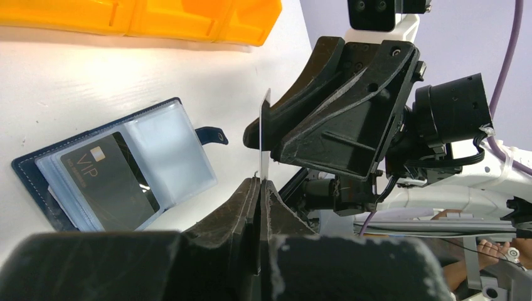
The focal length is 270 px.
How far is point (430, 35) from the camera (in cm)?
60.7
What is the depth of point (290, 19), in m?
0.62
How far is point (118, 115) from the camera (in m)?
0.26
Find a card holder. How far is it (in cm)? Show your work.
Position in the image: (104, 180)
Endpoints: (40, 208), (225, 137)
Size in the image = √((225 - 40)² + (208 - 137)²) = 198 px
Real size ≈ 17.5 cm
Distance = focal length · real size / size in the image = 270 · 17.5 / 198 = 23.9 cm
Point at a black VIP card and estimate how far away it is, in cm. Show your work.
Position in the image: (100, 164)
Endpoints: (85, 199), (139, 169)
Size in the image = √((139 - 85)² + (199 - 169)²) = 62 px
Real size ≈ 5.0 cm
Distance = focal length · real size / size in the image = 270 · 5.0 / 62 = 21.8 cm
